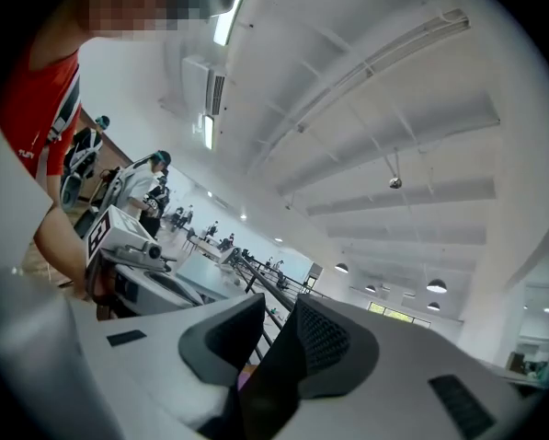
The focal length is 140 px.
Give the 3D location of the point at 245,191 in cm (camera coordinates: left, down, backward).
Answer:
(97.8, -93.2, -454.0)

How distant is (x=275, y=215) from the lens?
484.8 cm

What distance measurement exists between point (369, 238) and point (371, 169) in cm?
262.9

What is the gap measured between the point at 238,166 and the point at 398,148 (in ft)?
13.812

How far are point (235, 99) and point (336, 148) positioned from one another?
2.156 metres

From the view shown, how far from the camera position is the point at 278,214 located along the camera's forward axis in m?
4.867

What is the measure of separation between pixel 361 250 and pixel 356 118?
15.912ft

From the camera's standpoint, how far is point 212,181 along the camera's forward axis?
4.191 metres

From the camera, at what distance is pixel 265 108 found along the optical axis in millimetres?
2185

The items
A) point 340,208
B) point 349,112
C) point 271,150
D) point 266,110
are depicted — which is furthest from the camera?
point 340,208

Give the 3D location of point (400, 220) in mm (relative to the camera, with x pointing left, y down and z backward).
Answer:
(-3365, -22, -2924)

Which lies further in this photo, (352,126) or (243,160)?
(243,160)

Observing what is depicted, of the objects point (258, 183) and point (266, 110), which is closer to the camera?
point (266, 110)

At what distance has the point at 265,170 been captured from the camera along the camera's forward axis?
13.317 feet

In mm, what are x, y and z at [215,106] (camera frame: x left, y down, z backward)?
(937, -1788, -1779)

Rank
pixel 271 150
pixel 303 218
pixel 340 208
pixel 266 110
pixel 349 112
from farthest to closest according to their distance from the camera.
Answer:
pixel 303 218 > pixel 340 208 > pixel 271 150 > pixel 266 110 > pixel 349 112

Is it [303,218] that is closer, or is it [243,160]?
[243,160]

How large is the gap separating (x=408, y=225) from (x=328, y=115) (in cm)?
350.0

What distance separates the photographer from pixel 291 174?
12.271ft

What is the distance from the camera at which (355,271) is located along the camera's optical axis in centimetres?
568.1

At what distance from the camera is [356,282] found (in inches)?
222.97

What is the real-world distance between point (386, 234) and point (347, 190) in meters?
2.100

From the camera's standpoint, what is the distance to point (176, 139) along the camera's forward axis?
11.696 ft
